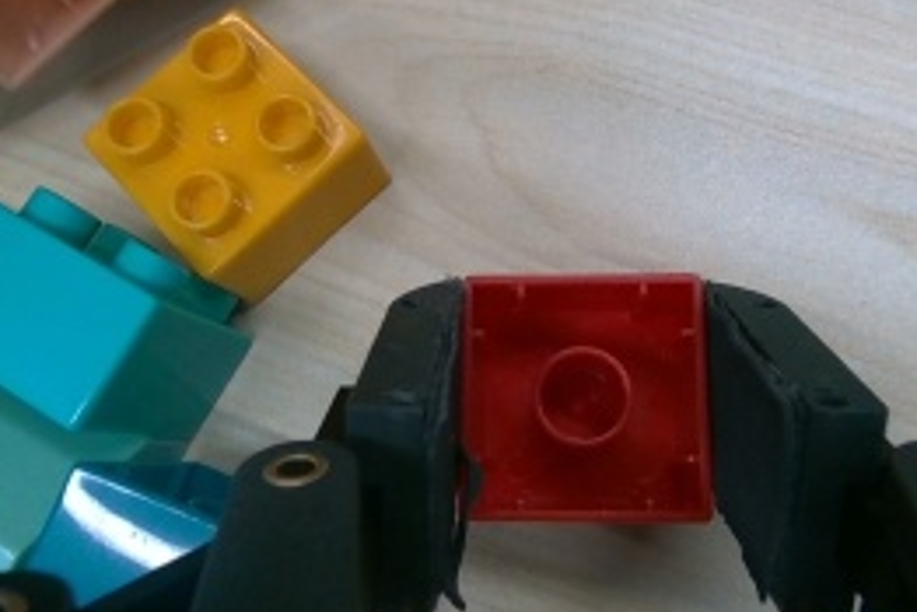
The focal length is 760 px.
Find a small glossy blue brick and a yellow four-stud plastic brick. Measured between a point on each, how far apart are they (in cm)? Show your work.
Small glossy blue brick: at (134, 515), depth ≈ 8.9 cm
Yellow four-stud plastic brick: at (236, 145), depth ≈ 11.3 cm
Difference across the image ≈ 4.8 cm
Depth difference = 11.3 - 8.9 = 2.4 cm
Distance = sqrt(difference across the image^2 + depth difference^2) = sqrt(4.8^2 + 2.4^2) = 5.4 cm
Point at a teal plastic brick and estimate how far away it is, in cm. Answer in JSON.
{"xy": [54, 323], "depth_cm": 9.6}
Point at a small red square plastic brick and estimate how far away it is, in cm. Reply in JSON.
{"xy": [582, 400], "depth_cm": 9.3}
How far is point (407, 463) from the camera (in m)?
0.072
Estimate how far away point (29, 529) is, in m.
0.095
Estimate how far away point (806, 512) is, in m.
0.072
